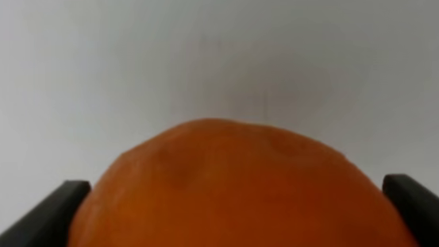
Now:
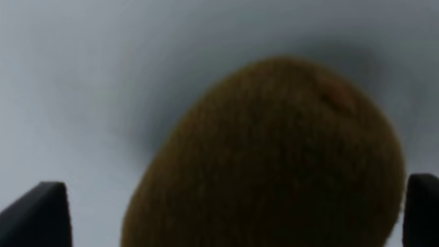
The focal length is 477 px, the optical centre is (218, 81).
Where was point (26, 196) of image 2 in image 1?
on the gripper
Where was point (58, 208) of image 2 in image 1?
on the gripper
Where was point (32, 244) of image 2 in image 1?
on the gripper
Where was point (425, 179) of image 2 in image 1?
on the gripper
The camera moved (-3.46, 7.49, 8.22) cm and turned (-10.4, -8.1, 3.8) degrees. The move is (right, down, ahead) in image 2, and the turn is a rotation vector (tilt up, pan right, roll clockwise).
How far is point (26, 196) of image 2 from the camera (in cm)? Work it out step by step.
In image 1: it moves with the camera, so can't triangulate
Estimated depth ≈ 10.8 cm
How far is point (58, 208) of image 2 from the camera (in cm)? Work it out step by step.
In image 1: it moves with the camera, so can't triangulate
Estimated depth ≈ 11.3 cm
